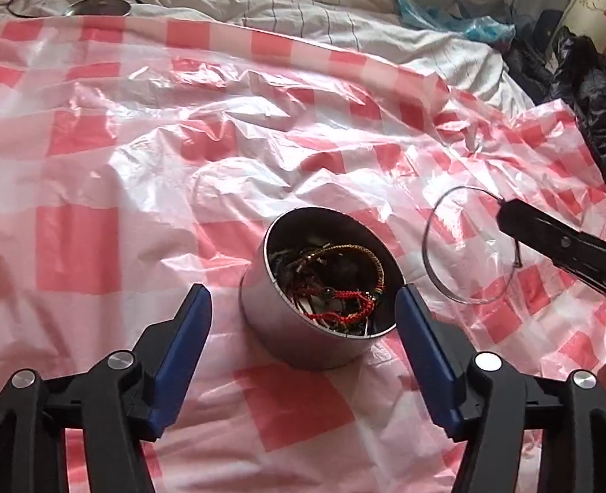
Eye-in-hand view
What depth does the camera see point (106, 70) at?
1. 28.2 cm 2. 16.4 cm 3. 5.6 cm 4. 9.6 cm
1. 28.2 cm
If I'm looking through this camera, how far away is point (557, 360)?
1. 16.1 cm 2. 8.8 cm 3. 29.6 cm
3. 29.6 cm
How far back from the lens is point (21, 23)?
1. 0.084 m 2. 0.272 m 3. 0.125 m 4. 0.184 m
2. 0.272 m
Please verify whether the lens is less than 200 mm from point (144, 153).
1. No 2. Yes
1. No
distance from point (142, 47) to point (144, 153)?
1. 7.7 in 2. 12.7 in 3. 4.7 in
1. 7.7 in
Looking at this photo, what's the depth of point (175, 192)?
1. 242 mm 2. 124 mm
1. 242 mm
